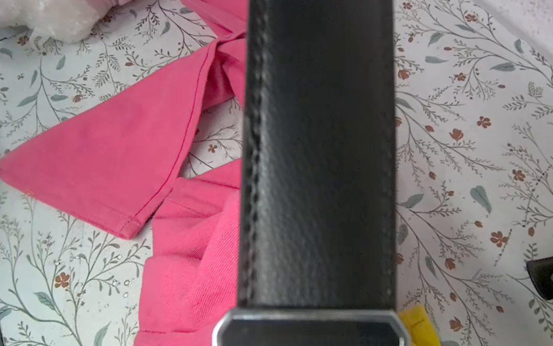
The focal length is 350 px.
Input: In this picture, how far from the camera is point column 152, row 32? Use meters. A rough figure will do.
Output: Around 0.55 m.
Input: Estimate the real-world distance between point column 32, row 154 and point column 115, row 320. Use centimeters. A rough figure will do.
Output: Around 22 cm.
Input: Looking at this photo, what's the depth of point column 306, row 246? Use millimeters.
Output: Around 74 mm.
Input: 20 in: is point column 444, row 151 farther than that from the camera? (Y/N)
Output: N.
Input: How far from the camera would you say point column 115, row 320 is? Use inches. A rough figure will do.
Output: Around 14 in.
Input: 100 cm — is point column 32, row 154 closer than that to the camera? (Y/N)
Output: Y.
